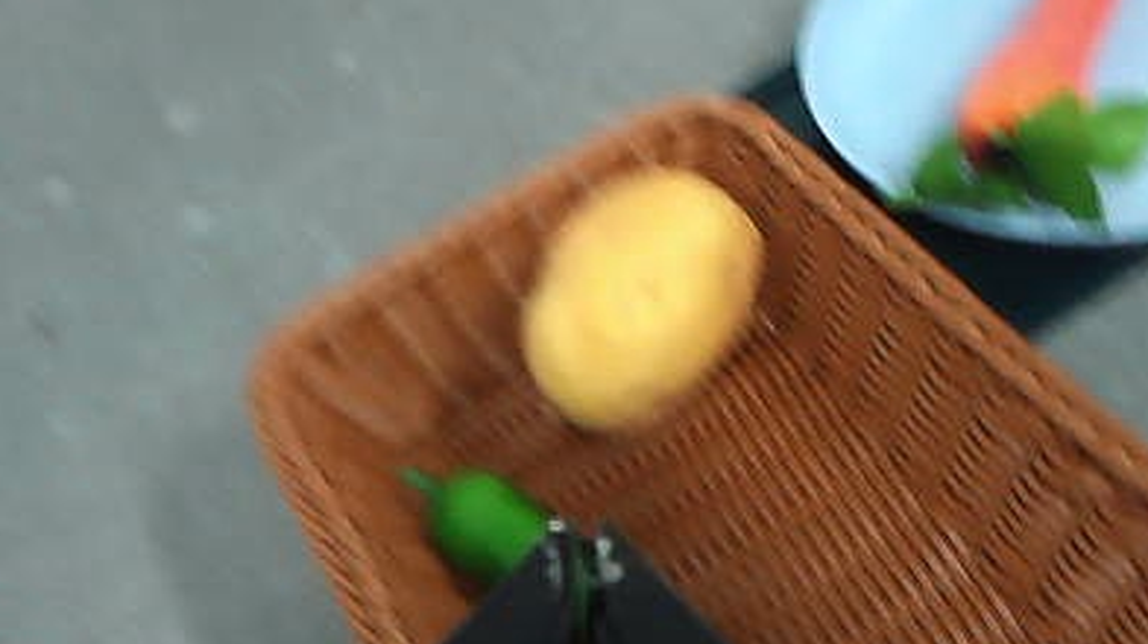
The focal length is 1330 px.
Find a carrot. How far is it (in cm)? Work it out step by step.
Pixel: (1044, 60)
Edge pixels: (1022, 21), (1090, 72)
Size in the image = √((1090 − 1022)² + (72 − 21)²) = 85 px
Real size ≈ 3.2 cm
Distance from the camera = focal length × real size ÷ size in the image = 1330 × 3.2 ÷ 85 = 50.1 cm
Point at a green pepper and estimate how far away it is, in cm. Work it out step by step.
Pixel: (484, 522)
Edge pixels: (440, 545), (496, 478)
Size in the image = √((496 − 440)² + (545 − 478)²) = 87 px
Real size ≈ 2.6 cm
Distance from the camera = focal length × real size ÷ size in the image = 1330 × 2.6 ÷ 87 = 39.7 cm
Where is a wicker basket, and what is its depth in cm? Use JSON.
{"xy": [953, 557], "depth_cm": 38.9}
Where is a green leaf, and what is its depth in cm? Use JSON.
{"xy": [1123, 127], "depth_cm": 40.8}
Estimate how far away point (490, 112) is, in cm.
57.1
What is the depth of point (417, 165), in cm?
56.2
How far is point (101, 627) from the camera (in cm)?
45.8
